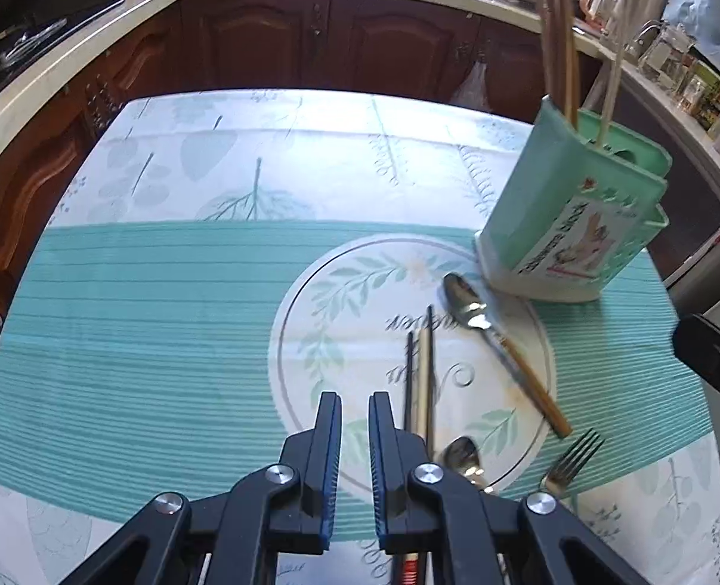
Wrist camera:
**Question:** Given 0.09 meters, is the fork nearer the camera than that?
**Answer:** No.

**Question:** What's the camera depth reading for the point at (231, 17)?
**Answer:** Roughly 0.677 meters.

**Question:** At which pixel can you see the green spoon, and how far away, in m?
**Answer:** Not in frame.

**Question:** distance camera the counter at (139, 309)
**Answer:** Roughly 0.250 meters.

